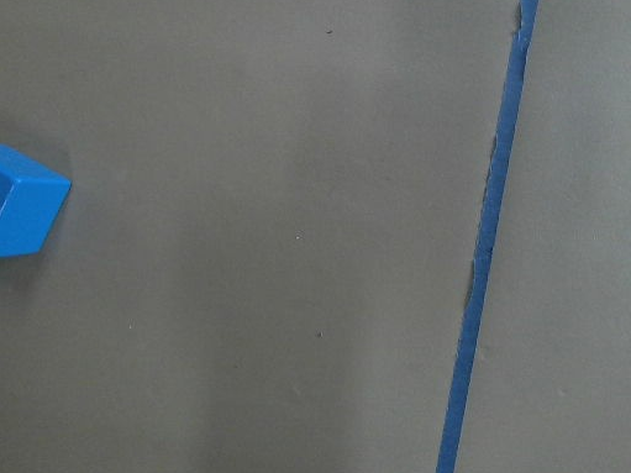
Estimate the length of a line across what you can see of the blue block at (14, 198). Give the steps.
True size ≈ 6.4 cm
Edge pixels: (14, 150), (14, 255)
Size in the image = 255 - 150 = 105 px
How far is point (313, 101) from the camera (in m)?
0.333
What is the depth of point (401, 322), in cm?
33.1
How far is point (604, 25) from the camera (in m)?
0.317
